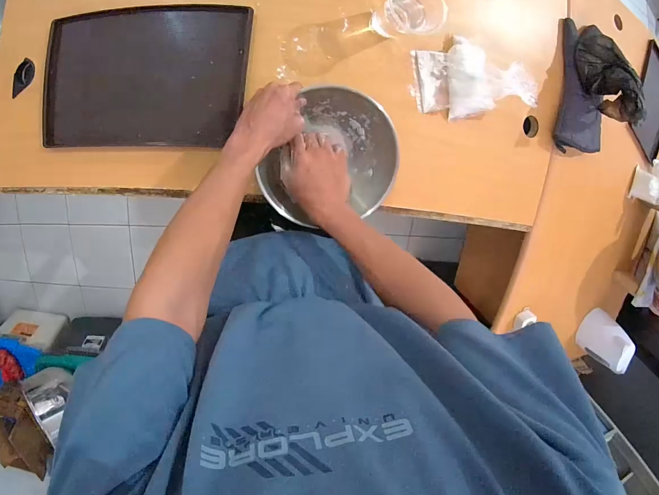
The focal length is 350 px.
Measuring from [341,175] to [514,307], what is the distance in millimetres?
619

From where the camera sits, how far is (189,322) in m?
0.292

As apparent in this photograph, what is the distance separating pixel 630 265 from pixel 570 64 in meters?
0.786

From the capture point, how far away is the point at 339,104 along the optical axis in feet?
1.768

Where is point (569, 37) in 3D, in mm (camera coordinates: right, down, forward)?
(546, -470, 545)

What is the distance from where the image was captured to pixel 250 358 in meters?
0.293

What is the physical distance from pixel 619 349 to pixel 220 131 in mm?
1223

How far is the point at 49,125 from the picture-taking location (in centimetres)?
44.1

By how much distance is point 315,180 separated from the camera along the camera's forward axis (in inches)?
19.67

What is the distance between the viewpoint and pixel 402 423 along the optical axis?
0.743 ft

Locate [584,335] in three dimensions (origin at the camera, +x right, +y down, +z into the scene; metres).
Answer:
(0.838, 0.280, 0.897)

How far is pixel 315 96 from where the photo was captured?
1.757 ft

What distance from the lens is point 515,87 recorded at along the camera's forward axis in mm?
512

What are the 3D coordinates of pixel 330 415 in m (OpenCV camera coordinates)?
(0.002, 0.121, 0.233)

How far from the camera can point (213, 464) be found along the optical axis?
19.0 centimetres
